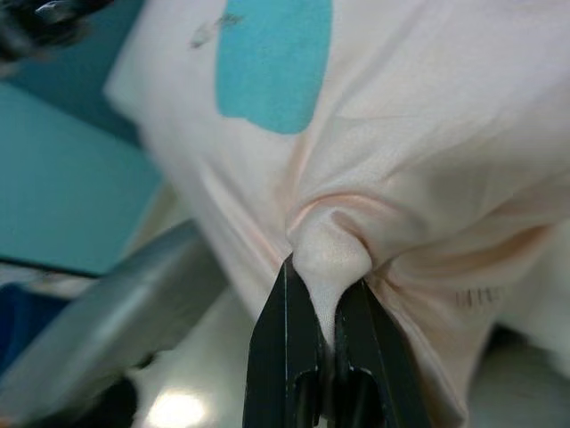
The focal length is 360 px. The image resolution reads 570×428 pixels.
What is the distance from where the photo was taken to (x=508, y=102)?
2.83 inches

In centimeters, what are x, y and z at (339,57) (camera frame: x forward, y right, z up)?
(10.9, 1.6, 4.6)

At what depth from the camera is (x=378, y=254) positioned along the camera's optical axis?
8.4 centimetres

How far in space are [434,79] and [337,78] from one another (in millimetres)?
33

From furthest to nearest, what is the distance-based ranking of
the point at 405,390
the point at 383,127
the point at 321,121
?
1. the point at 321,121
2. the point at 383,127
3. the point at 405,390

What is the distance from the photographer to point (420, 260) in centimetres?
8.9

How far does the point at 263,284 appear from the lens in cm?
12.8

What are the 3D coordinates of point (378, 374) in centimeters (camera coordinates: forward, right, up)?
(6.3, 1.6, -2.9)

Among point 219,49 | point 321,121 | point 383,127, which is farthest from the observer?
point 219,49

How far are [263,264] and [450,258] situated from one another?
0.062 m

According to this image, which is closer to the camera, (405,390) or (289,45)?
(405,390)

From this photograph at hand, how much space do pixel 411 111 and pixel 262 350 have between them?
62mm

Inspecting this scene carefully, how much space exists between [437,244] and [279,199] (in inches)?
2.08

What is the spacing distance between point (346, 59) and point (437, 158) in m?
0.047

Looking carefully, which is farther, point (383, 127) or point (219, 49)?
point (219, 49)

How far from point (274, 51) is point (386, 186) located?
0.072 m

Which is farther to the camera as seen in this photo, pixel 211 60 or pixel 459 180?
pixel 211 60

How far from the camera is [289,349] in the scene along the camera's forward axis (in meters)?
0.067

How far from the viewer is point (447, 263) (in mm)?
91

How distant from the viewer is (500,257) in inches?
3.83

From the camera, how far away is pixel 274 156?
0.402 feet

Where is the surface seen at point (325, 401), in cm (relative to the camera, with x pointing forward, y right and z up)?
(7.0, 0.8, -3.8)

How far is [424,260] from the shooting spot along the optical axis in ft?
0.293
